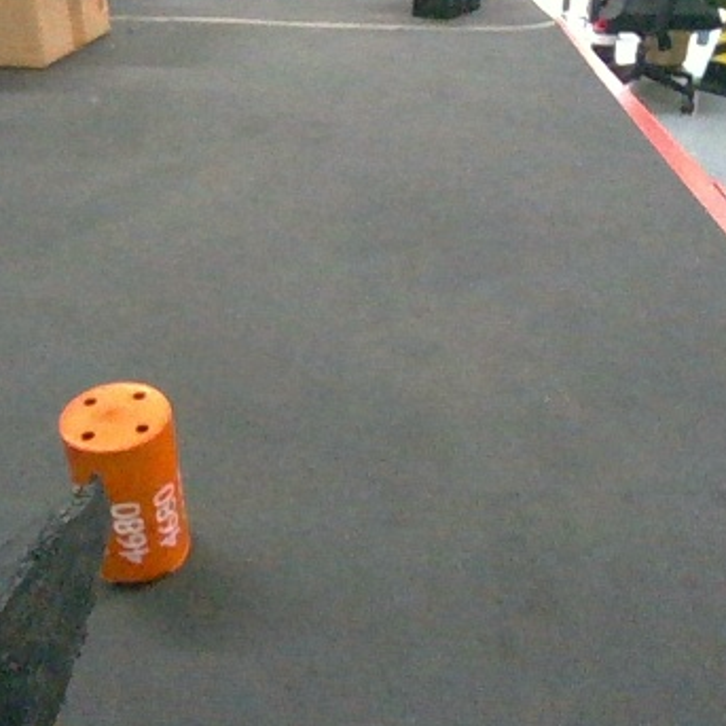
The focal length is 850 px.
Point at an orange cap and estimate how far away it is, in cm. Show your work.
Position in the image: (128, 481)
Edges: (106, 384), (158, 578)
Size in pixels = sqrt((158 - 106)^2 + (578 - 384)^2) = 201 px
Real size: about 8.8 cm
Distance from the camera = focal length * real size / size in pixels = 850 * 8.8 / 201 = 37.2 cm
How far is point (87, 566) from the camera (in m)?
0.10
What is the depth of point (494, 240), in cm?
70.7
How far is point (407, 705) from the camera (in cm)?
32.5
